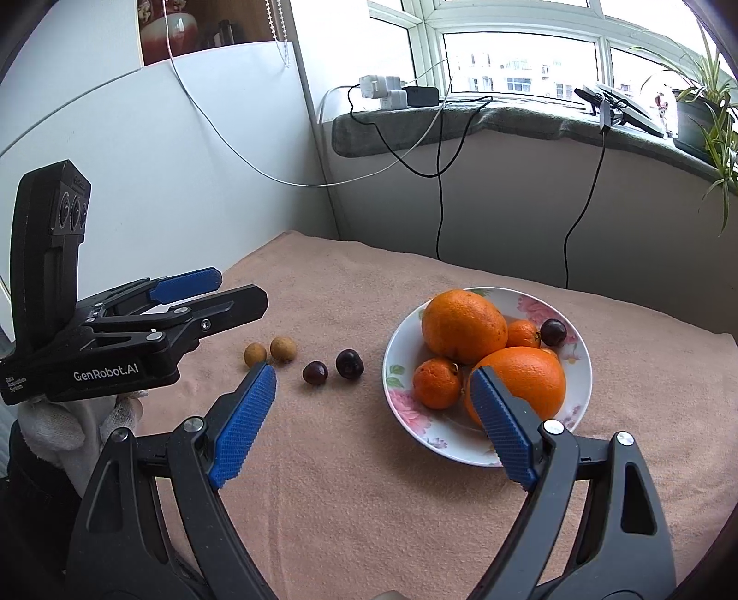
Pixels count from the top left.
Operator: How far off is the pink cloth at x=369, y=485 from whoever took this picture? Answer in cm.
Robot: About 17.2 cm from the camera.
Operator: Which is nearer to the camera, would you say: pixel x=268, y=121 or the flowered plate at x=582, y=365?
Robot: That would be the flowered plate at x=582, y=365.
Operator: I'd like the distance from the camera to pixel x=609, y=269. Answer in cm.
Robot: Somewhere near 34.2 cm.
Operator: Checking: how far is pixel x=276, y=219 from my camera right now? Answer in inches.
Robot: 20.1 in from the camera.
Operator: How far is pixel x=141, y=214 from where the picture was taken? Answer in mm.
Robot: The camera is 290 mm from pixel x=141, y=214.
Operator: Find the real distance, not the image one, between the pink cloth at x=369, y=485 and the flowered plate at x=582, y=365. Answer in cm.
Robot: Just about 19.3 cm.
